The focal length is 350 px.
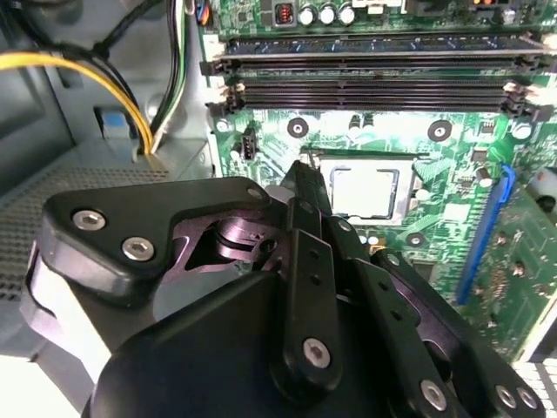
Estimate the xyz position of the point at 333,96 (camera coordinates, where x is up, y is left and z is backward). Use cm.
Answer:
(5.6, -2.8, -17.2)

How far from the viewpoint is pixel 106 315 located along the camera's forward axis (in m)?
0.066

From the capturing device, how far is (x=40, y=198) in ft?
0.554

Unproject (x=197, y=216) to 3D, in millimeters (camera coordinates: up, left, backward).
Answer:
(-2, 21, -93)

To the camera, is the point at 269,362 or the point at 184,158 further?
the point at 184,158

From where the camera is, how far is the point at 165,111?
0.188m

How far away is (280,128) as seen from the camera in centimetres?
19.3

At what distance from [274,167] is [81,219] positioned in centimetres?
14.4

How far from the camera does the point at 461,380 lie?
0.085m

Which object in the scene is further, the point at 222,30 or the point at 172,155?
the point at 172,155

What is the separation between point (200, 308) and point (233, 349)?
11 mm

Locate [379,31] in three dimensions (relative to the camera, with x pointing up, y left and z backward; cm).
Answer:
(8.0, -4.6, -15.6)

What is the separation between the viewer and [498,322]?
179 millimetres

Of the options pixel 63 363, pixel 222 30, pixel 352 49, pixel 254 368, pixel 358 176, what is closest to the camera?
pixel 254 368

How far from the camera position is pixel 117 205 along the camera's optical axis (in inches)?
3.19

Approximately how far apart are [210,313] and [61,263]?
0.103ft

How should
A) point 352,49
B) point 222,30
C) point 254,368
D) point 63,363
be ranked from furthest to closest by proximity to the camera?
point 222,30, point 352,49, point 63,363, point 254,368

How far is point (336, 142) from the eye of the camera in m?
0.191

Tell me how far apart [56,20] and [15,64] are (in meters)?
0.086

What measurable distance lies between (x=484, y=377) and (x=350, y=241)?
0.054 metres

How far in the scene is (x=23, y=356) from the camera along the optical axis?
9.7 cm

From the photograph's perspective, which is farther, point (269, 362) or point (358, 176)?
point (358, 176)

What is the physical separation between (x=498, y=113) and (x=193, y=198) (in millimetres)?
156
